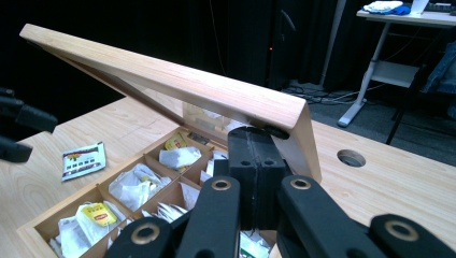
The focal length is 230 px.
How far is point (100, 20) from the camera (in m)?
0.891
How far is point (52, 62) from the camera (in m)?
0.806
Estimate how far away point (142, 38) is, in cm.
107.5
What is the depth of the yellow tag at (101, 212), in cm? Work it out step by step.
True size ~ 2.0 cm
Endpoints: (93, 220), (107, 207)
Apparent size = sqrt((107 - 93)**2 + (220 - 207)**2) = 19 px
Depth = focal length * true size / apparent size = 230 * 2.0 / 19 = 24.2 cm
